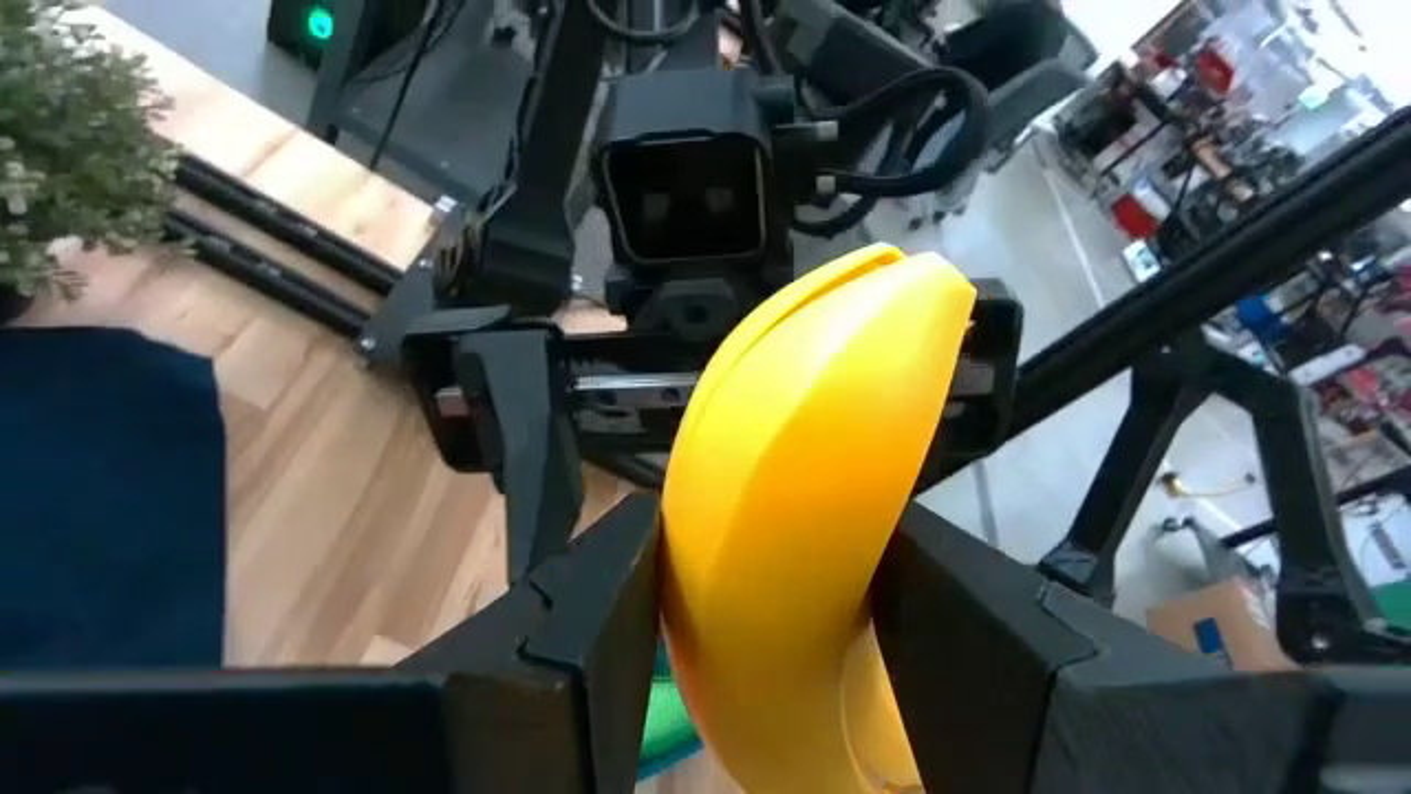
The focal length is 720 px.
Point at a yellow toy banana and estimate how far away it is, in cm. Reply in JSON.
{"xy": [810, 420], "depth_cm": 8.3}
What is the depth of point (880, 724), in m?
0.104
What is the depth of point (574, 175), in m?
0.483
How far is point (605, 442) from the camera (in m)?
0.234
